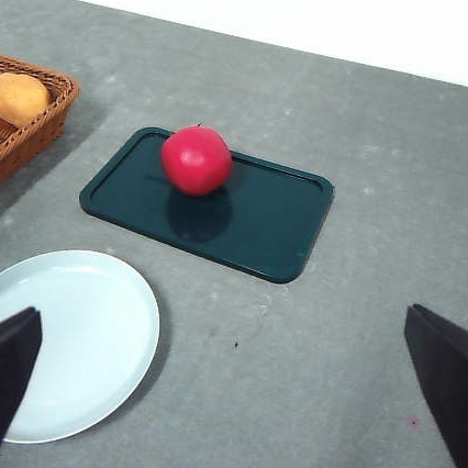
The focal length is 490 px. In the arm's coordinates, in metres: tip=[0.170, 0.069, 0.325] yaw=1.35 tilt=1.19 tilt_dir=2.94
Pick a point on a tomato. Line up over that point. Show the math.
Tomato: at (198, 158)
Going straight down, the gripper lands: below the image
Offset right in the image ≈ -0.037 m
Offset up in the image ≈ 0.348 m
Image right, in the arm's axes = (cos(yaw), sin(yaw)) = (cos(1.35), sin(1.35)) = (0.219, 0.976)
Image up, in the arm's axes = (-sin(yaw), cos(yaw)) = (-0.976, 0.219)
Move = offset right × image right + offset up × image up = -0.037 × (0.219, 0.976) + 0.348 × (-0.976, 0.219) = (-0.348, 0.040) m
Target = tip + move = (0.170, 0.069) + (-0.348, 0.040) = (-0.178, 0.109) m
Length of the move = √((-0.348)² + 0.040²) = 0.350 m
Lined up before moving (within 0.02 m)? 0.350 ≥ 0.02, so no
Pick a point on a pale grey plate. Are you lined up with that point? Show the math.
Pale grey plate: at (62, 337)
Going straight down, the gripper lands: below the image
Offset right in the image ≈ -0.157 m
Offset up in the image ≈ 0.175 m
Image right, in the arm's axes = (cos(yaw), sin(yaw)) = (cos(1.35), sin(1.35)) = (0.219, 0.976)
Image up, in the arm's axes = (-sin(yaw), cos(yaw)) = (-0.976, 0.219)
Move = offset right × image right + offset up × image up = -0.157 × (0.219, 0.976) + 0.175 × (-0.976, 0.219) = (-0.205, -0.115) m
Target = tip + move = (0.170, 0.069) + (-0.205, -0.115) = (-0.035, -0.046) m
Length of the move = √((-0.205)² + (-0.115)²) = 0.235 m
Lined up (within 0.02 m)? 0.235 ≥ 0.02, so no
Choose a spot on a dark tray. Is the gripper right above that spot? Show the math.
Dark tray: at (271, 219)
Going straight down, the gripper lands: below the image
Offset right in the image ≈ 0.042 m
Offset up in the image ≈ 0.322 m
Image right, in the arm's axes = (cos(yaw), sin(yaw)) = (cos(1.35), sin(1.35)) = (0.219, 0.976)
Image up, in the arm's axes = (-sin(yaw), cos(yaw)) = (-0.976, 0.219)
Move = offset right × image right + offset up × image up = 0.042 × (0.219, 0.976) + 0.322 × (-0.976, 0.219) = (-0.305, 0.112) m
Target = tip + move = (0.170, 0.069) + (-0.305, 0.112) = (-0.135, 0.181) m
Length of the move = √((-0.305)² + 0.112²) = 0.325 m
Lined up (within 0.02 m)? 0.325 ≥ 0.02, so no
